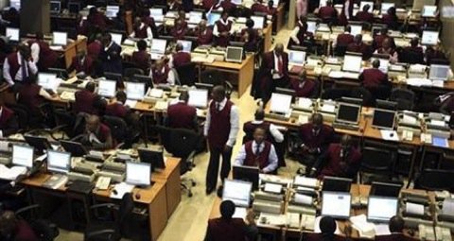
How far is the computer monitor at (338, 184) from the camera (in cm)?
714.1
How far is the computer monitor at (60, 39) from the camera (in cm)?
1292.2
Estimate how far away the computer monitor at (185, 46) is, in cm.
1233.6
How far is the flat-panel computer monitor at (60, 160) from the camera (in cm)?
779.7
